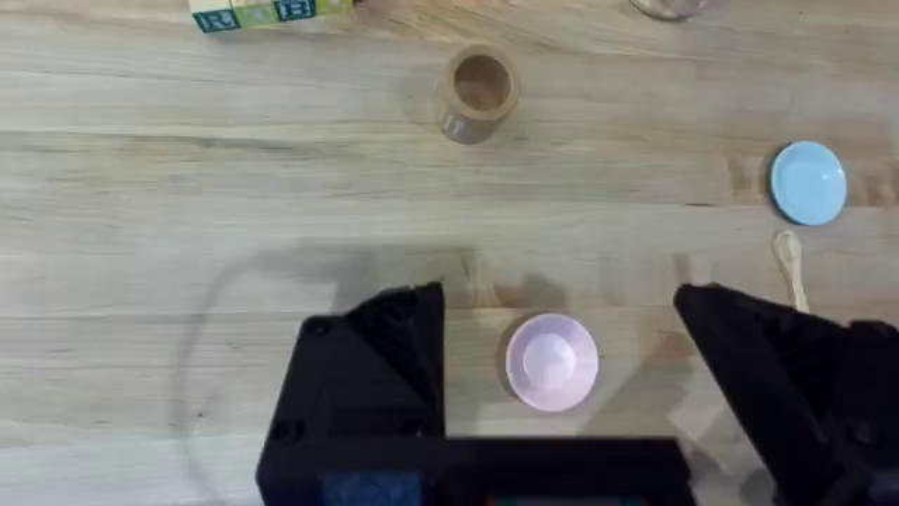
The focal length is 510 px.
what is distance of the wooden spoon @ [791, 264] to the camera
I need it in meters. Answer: Maybe 0.475 m.
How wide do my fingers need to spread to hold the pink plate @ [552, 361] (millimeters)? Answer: My estimate is 81 mm.
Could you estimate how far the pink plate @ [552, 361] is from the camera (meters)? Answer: 0.428 m from the camera.
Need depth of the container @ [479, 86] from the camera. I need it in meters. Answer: Depth: 0.417 m.
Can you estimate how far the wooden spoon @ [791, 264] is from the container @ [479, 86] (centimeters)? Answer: Looks like 33.3 cm.
